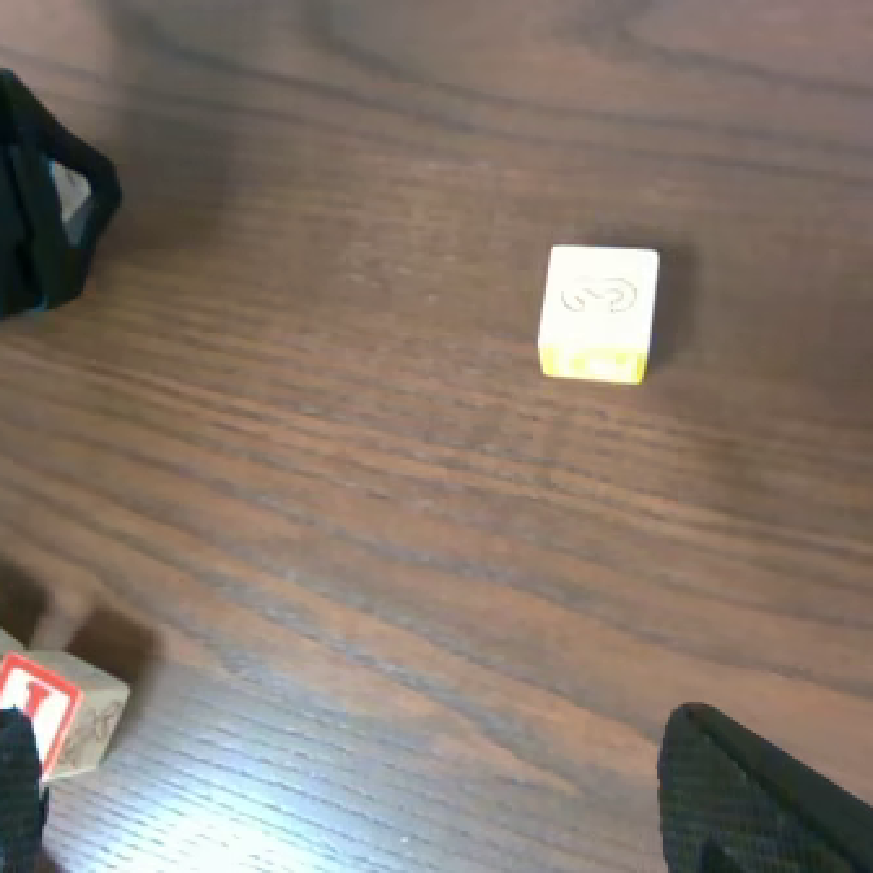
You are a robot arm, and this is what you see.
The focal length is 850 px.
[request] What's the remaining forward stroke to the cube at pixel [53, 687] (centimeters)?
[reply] 13.0 cm or so.
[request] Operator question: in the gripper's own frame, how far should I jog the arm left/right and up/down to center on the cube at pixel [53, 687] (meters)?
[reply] The gripper should go 0.086 m left and 0.095 m down.
